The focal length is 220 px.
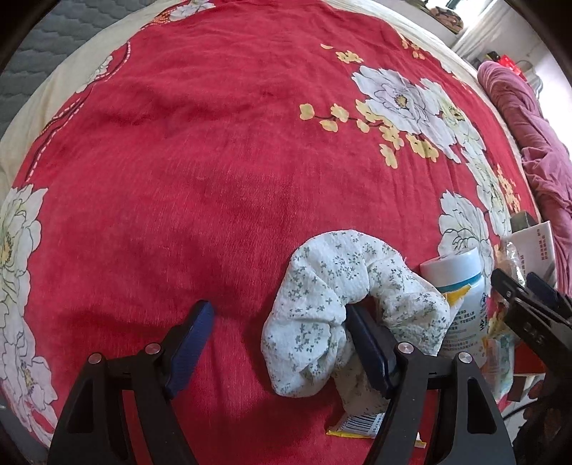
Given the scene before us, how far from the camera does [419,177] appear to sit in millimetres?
159

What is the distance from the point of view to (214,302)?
0.102m

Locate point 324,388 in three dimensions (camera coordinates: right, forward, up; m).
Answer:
(0.023, 0.102, -0.079)

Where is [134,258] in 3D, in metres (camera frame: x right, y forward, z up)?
(-0.078, 0.099, -0.007)

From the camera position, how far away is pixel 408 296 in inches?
3.55

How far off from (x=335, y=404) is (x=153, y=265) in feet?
0.414

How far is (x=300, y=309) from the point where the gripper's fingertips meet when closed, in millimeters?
40

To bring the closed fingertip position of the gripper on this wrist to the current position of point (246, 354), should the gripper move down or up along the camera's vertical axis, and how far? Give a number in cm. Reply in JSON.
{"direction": "down", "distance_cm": 1.9}

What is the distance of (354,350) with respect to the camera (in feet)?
0.304

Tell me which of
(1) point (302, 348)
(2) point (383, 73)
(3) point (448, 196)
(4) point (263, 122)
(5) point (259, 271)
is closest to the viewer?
(1) point (302, 348)

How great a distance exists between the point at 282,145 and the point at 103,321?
5.99 inches

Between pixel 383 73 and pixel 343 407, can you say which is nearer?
pixel 343 407

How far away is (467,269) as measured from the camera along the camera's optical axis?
102mm

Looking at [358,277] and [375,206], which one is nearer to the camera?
[358,277]

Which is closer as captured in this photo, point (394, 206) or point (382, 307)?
point (382, 307)

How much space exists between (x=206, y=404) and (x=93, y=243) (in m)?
0.110

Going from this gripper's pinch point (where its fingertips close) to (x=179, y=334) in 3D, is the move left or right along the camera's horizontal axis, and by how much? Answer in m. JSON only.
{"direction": "left", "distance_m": 0.041}

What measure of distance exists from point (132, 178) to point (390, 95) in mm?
276

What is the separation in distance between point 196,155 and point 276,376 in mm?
129

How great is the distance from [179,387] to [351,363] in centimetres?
7.8

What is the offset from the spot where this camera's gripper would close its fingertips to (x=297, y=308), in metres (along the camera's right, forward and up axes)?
(0.007, -0.037, 0.007)

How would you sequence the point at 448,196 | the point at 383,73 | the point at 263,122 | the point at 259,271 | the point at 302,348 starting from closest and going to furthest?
the point at 302,348 → the point at 259,271 → the point at 263,122 → the point at 448,196 → the point at 383,73

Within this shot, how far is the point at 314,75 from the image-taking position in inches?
6.72

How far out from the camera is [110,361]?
6.0 centimetres

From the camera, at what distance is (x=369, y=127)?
0.534ft

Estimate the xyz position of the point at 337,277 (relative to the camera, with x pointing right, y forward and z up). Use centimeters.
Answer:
(2.5, 9.9, -1.5)

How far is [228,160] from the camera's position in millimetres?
123
